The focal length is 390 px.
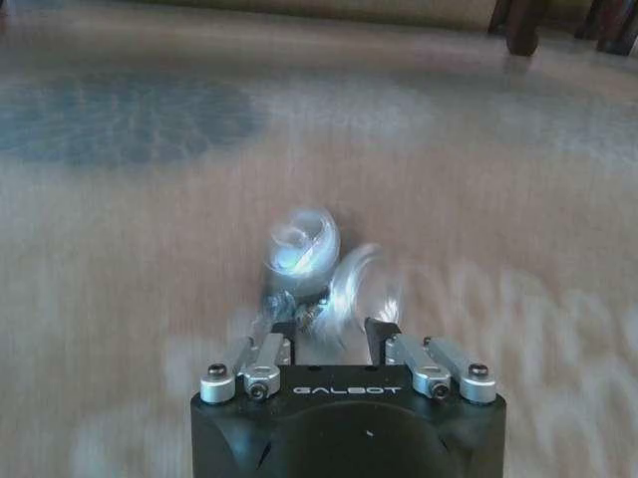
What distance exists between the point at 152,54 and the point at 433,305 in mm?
813

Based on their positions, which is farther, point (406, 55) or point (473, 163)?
point (406, 55)

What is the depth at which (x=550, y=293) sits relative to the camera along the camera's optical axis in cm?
31.1

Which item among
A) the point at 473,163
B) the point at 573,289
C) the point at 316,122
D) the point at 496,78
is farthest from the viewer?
the point at 496,78

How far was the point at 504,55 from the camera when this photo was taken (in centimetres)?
124.4

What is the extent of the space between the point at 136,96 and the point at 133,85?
0.204 ft

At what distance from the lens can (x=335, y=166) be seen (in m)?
0.461

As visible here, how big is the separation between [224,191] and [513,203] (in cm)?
31.4

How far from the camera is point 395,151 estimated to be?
1.685 ft

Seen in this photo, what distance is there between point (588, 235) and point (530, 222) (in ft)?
0.184

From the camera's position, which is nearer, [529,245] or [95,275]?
[95,275]

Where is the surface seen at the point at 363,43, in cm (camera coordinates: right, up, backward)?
(14.9, 60.0, -116.7)

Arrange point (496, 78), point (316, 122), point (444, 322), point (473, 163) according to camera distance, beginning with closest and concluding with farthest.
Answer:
point (444, 322), point (473, 163), point (316, 122), point (496, 78)

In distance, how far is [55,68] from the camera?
678mm

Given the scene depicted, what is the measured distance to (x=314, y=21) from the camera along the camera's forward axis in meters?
1.456

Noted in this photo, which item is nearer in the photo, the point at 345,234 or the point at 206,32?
the point at 345,234

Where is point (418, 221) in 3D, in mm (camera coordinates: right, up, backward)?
(102, 20, -380)

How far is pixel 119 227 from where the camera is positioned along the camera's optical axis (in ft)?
1.074

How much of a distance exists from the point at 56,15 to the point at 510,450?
55.31 inches

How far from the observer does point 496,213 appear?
1.336 ft

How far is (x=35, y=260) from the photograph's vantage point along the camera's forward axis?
285 mm

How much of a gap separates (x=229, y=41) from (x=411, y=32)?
2.561 ft

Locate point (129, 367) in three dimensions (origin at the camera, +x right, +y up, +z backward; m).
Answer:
(-0.106, -0.072, -0.220)
